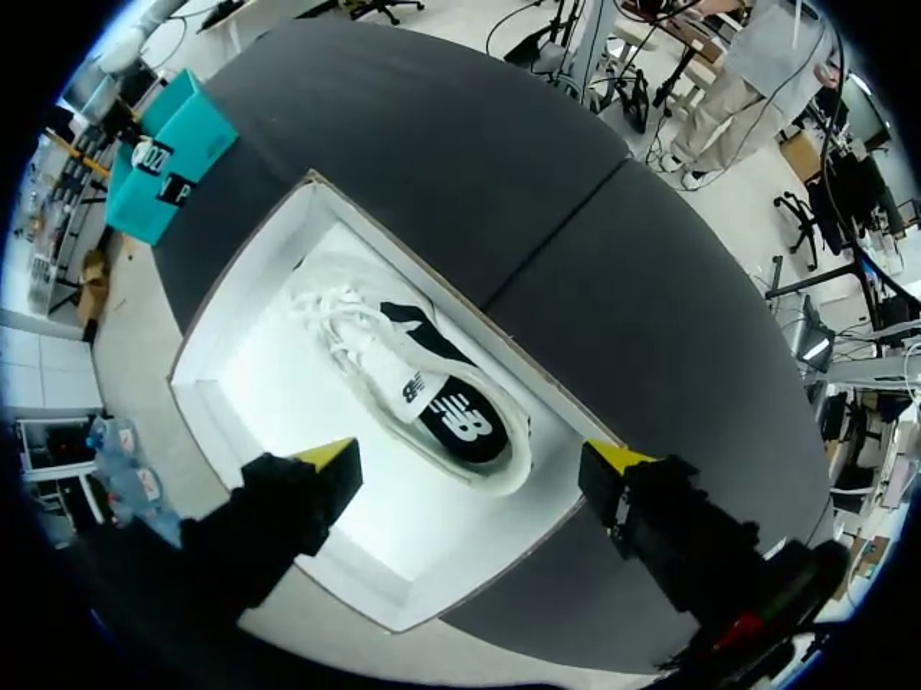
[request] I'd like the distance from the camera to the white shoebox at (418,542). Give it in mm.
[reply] 289 millimeters
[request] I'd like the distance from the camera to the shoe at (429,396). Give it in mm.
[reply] 225 millimeters
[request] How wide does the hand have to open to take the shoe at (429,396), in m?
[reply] 0.083 meters
